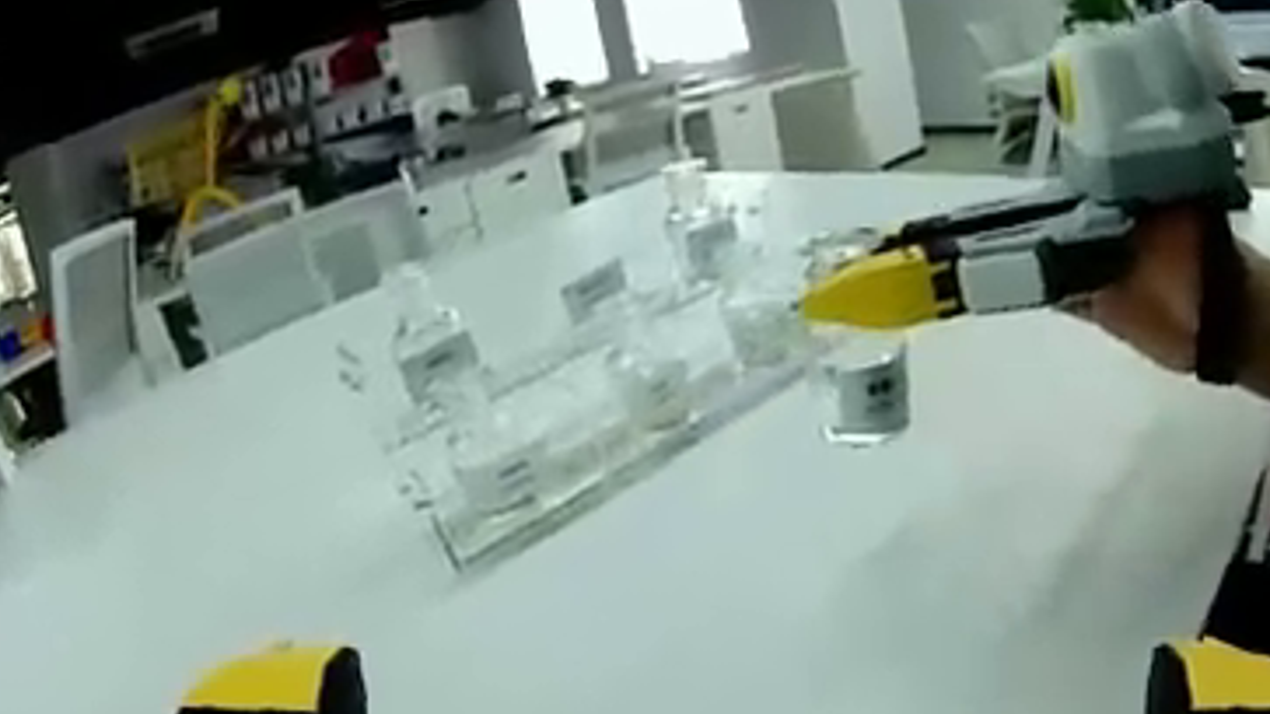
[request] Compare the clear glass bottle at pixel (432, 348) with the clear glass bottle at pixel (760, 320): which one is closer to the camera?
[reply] clear glass bottle at pixel (432, 348)
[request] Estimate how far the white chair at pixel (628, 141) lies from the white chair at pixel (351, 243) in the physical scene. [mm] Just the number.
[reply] 1884
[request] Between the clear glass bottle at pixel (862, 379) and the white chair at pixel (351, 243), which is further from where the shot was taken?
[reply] white chair
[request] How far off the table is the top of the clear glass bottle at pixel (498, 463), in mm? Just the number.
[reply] 66
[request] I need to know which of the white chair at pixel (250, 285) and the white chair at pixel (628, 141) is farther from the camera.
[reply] white chair at pixel (628, 141)
